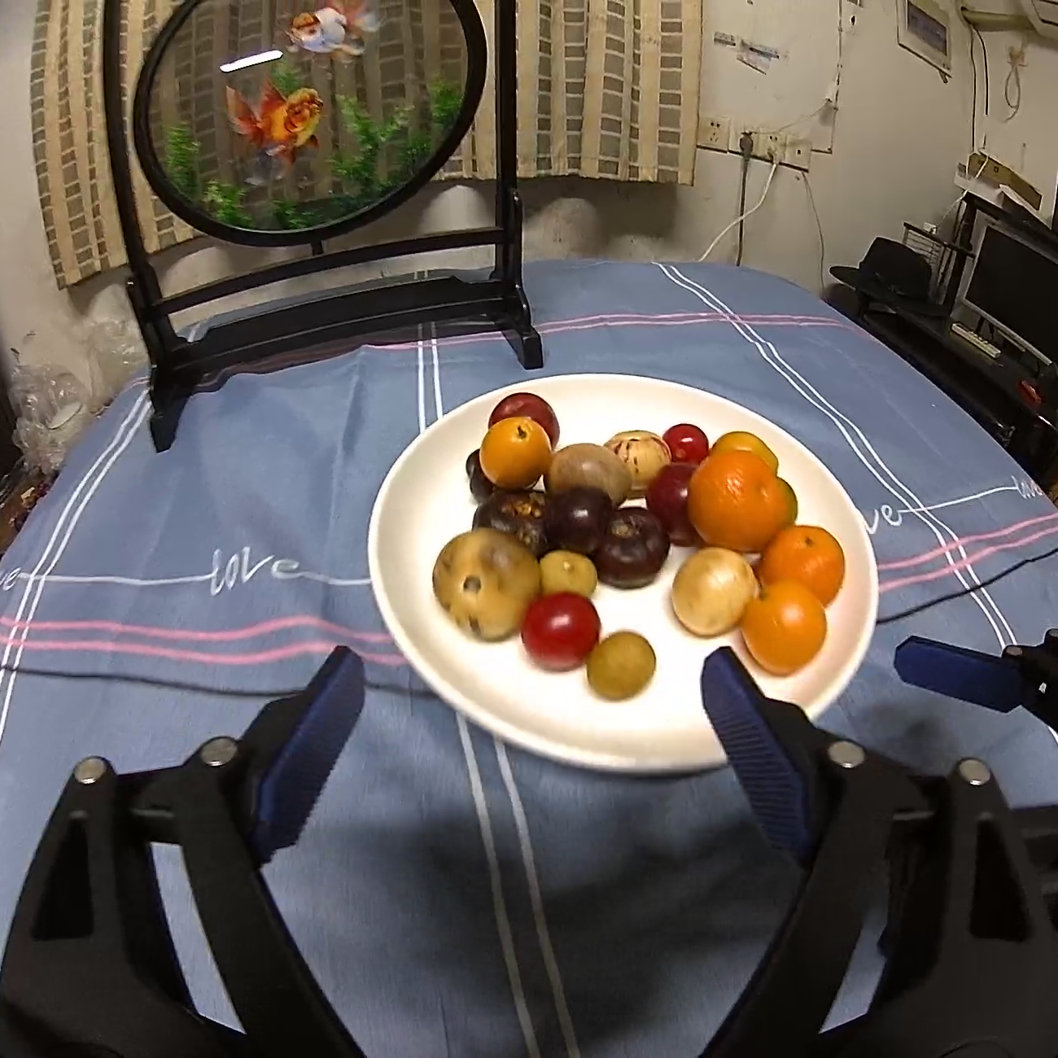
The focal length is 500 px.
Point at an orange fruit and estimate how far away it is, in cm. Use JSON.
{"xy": [781, 626], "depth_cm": 18.1}
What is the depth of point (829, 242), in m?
1.03
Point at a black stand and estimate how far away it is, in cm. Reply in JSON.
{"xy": [329, 325], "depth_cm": 40.3}
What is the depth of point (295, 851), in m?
0.15
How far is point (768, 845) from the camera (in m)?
0.15
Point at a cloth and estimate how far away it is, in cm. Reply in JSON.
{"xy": [483, 898], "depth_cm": 13.9}
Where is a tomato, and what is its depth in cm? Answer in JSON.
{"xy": [560, 626], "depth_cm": 19.2}
